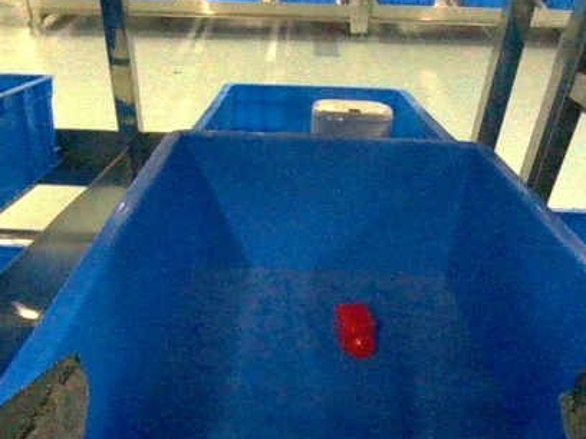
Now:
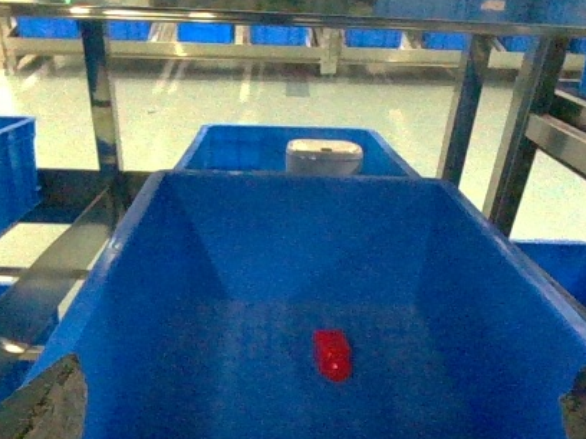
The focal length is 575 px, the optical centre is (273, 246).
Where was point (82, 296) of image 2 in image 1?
[85, 264]
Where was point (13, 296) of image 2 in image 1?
[26, 260]
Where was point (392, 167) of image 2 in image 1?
[424, 129]
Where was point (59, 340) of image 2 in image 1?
[57, 311]
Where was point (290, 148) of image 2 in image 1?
[317, 109]
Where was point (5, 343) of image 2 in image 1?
[19, 308]
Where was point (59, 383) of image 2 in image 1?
on the gripper
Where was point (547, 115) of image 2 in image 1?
out of view
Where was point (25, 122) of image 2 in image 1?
[41, 80]
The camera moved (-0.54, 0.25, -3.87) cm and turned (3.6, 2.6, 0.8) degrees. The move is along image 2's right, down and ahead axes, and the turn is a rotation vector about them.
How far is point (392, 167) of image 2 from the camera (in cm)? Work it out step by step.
In image 1: (424, 129)
Lens distortion: small
Corrected for the turn = (424, 129) rotated by (-3.6, -2.6, -0.8) degrees = (394, 165)
Disparity in x = 394 - 392 = 2 px, too small to triangulate
Depth by eye ~ 86.8 cm
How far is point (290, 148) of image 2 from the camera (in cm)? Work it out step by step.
In image 1: (317, 109)
Lens distortion: small
Corrected for the turn = (317, 109) rotated by (-3.6, -2.6, -0.8) degrees = (289, 147)
Disparity in x = 289 - 290 = -1 px, too small to triangulate
Depth by eye ~ 98.8 cm
